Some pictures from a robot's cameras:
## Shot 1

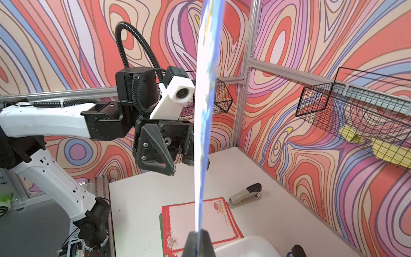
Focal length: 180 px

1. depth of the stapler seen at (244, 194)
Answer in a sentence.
The depth of the stapler seen at (244, 194) is 735 mm.
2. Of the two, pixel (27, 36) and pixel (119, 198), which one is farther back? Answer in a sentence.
Of the two, pixel (27, 36) and pixel (119, 198), the farther is pixel (119, 198).
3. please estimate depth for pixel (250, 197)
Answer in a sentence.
In camera coordinates, pixel (250, 197) has a depth of 770 mm.
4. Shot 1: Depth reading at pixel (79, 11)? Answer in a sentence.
From where the picture was taken, pixel (79, 11) is about 578 mm away.
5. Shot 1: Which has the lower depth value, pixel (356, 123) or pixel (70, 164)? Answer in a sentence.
Of the two, pixel (356, 123) and pixel (70, 164), the one nearest the camera is pixel (356, 123).
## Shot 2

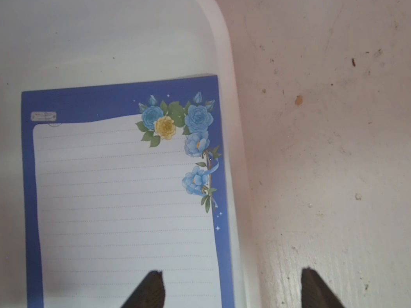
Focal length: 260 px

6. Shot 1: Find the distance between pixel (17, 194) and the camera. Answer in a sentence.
The camera sees pixel (17, 194) at a depth of 665 mm.
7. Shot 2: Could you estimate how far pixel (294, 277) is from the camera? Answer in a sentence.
Pixel (294, 277) lies at roughly 193 mm from the camera.
